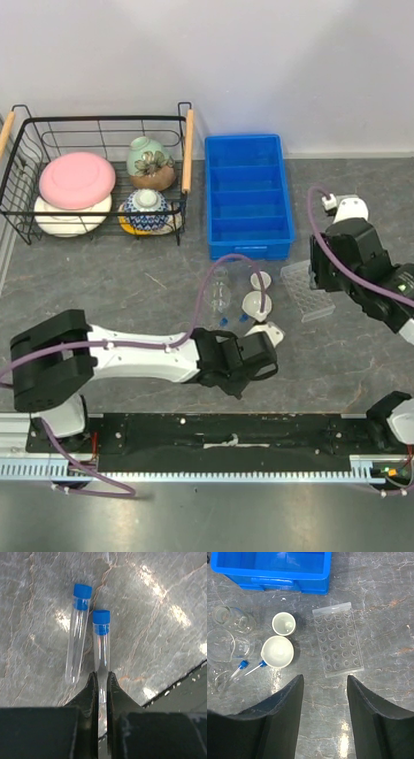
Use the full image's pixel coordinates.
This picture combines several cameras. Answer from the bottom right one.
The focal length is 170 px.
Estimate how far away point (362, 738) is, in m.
0.089
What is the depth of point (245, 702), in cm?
35.9
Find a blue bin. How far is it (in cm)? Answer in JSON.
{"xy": [272, 565], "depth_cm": 35.8}
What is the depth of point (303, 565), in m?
0.355
